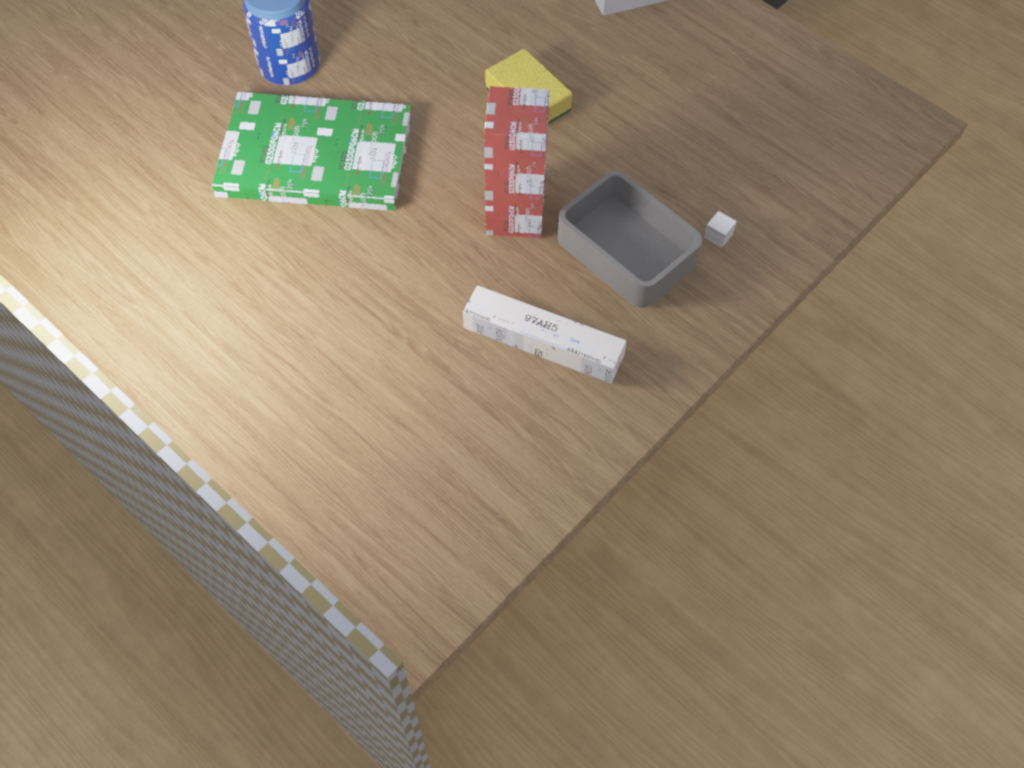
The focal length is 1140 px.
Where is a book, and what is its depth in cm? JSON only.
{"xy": [313, 151], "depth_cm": 154.3}
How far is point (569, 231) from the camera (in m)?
1.458
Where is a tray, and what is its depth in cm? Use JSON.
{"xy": [629, 239], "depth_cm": 150.1}
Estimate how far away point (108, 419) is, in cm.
126.5
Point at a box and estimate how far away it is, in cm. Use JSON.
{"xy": [515, 160], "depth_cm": 137.4}
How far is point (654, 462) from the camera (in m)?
2.025
